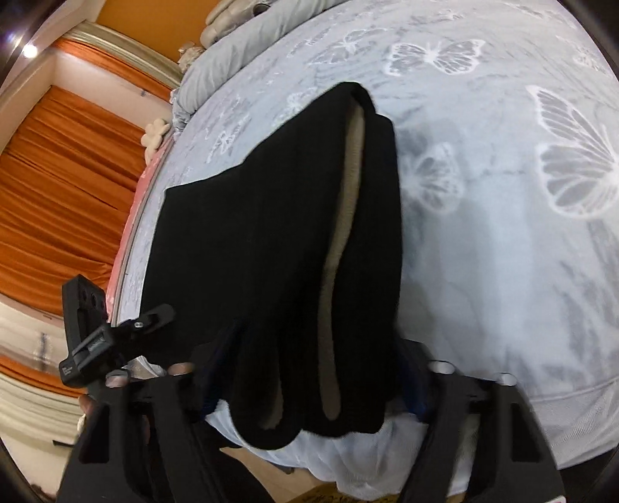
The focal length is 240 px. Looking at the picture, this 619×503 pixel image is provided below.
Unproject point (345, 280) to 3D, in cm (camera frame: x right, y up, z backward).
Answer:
(1.5, -0.9, -10.3)

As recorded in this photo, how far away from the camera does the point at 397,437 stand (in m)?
0.086

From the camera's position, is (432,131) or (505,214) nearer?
(505,214)

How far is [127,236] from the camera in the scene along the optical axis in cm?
147.5

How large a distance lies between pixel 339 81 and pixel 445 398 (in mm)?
298

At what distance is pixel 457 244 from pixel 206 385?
4.87 inches

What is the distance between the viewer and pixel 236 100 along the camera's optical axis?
19.39 inches

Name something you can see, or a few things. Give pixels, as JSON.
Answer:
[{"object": "pants", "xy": [271, 248]}]

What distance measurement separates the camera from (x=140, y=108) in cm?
154.3

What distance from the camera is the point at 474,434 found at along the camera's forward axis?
6.2cm

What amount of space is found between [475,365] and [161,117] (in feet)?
8.763

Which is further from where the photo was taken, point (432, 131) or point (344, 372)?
point (432, 131)

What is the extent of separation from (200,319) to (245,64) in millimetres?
1053

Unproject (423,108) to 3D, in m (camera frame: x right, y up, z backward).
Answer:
(0.084, 0.113, -0.139)

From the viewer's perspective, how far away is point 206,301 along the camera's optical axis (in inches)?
7.16

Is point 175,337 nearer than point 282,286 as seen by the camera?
No

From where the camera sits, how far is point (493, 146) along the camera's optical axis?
0.324 feet

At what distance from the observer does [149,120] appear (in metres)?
1.729
